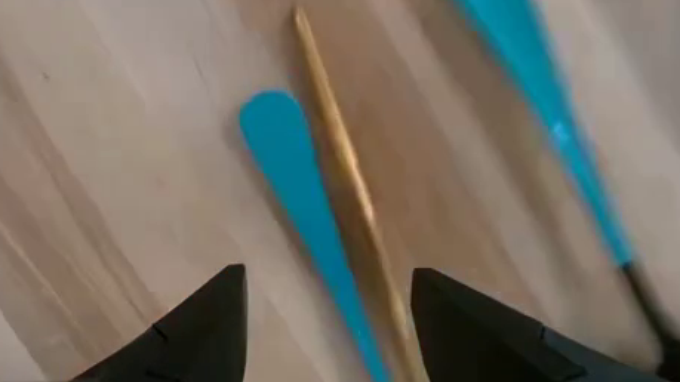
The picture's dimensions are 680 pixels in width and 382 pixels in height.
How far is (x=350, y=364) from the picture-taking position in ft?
0.552

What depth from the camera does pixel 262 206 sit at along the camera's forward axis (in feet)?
0.535

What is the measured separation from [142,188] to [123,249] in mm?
23

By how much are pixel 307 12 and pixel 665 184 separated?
0.128 metres

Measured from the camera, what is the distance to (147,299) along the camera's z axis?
0.166 m

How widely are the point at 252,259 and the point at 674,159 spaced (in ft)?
0.464

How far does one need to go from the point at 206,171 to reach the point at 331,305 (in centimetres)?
6.4

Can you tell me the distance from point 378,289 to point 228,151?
70mm

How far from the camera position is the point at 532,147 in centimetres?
16.1

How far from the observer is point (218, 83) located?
0.521 feet

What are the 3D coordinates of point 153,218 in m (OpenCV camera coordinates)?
(-0.066, 0.010, 0.163)

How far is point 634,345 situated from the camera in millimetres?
168

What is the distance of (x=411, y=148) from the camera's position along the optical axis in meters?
0.161

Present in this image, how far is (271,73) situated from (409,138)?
0.050m

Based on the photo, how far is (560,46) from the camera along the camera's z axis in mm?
158

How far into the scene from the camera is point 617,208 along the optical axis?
0.163 meters

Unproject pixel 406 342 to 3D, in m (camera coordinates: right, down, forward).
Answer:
(0.023, 0.053, 0.168)

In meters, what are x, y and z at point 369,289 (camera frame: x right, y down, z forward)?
(0.010, 0.034, 0.166)
